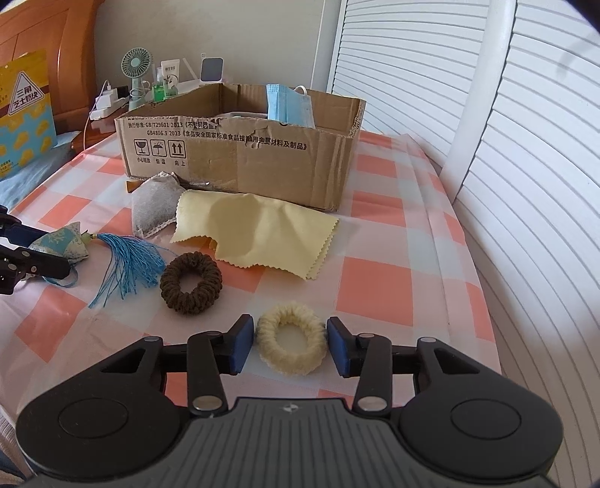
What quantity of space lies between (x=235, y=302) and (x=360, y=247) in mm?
111

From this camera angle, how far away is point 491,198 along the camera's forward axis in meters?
0.292

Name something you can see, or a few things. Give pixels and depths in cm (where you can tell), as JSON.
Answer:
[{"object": "cream knitted scrunchie", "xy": [290, 344], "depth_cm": 13.6}, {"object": "white louvred doors", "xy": [525, 149]}]

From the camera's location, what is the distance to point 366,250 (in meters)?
0.224

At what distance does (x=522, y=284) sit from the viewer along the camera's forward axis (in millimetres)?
245

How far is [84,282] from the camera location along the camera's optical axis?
0.564ft

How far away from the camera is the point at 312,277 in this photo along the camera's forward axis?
198 mm

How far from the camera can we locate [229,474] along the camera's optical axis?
0.119 feet

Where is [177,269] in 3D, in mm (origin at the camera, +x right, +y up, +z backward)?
(-77, -9, -177)

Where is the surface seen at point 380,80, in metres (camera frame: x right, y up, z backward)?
(0.222, 0.440, -0.584)

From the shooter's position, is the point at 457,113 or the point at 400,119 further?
the point at 400,119

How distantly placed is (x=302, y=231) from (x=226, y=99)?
34.5 centimetres

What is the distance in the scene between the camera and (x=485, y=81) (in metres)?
0.253

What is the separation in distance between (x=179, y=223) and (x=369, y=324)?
0.534 feet

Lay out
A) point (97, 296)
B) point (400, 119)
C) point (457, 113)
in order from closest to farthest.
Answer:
point (97, 296) → point (457, 113) → point (400, 119)

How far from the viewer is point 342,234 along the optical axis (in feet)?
0.778

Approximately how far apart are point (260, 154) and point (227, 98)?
0.936 ft
